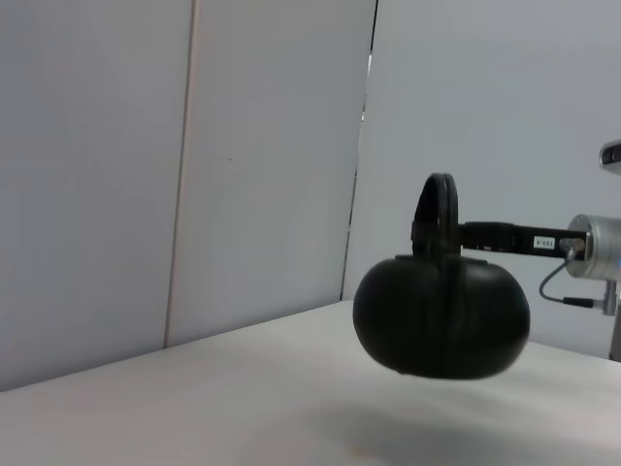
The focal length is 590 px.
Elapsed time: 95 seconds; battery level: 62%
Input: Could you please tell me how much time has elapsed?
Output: The elapsed time is 95 seconds.
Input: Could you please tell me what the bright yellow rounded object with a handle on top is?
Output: It's actually black, and resembles a teapot.
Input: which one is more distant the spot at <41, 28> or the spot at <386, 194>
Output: the spot at <386, 194>
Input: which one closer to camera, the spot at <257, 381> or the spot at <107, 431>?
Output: the spot at <107, 431>
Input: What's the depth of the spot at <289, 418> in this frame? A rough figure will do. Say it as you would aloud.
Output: fifty centimetres
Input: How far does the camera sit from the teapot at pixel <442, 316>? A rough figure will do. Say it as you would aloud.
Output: thirty-nine centimetres
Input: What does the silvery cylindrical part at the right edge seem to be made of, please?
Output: It seems to be made of metal.
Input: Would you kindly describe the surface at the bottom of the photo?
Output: A smooth, plain white surface.
